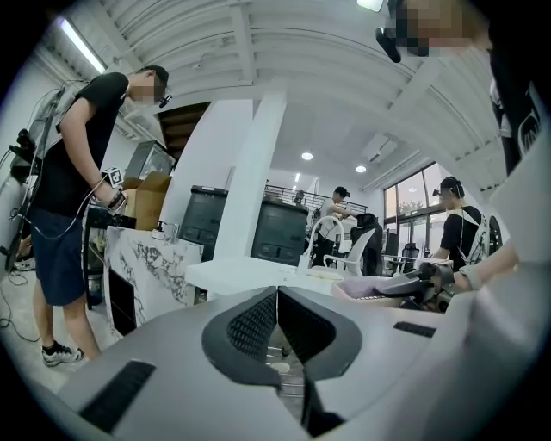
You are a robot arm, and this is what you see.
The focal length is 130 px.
- Please verify whether the lens is less than 100 millimetres from the spot at pixel (213,310). Format: JSON
- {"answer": true}
- Please verify whether the lens is less than 2000 millimetres from the spot at pixel (266,198). Format: JSON
- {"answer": true}
- Please verify whether the lens is less than 4000 millimetres from the spot at pixel (181,114). Format: JSON
- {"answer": true}
- Please verify whether the lens is less than 400 millimetres from the spot at pixel (228,206). Format: JSON
- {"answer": false}
- Please verify whether the lens is less than 2000 millimetres from the spot at pixel (250,227). Format: JSON
- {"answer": true}
- Please verify whether the lens is less than 3000 millimetres from the spot at pixel (185,157). Format: JSON
- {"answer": true}
- Say the depth of the spot at pixel (189,115). (in millimetres) Format: JSON
- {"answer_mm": 1732}
- If you stretched a string from the spot at pixel (266,198) straight to the spot at pixel (250,227), how long would it be in millimetres? Format: JSON
- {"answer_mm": 380}
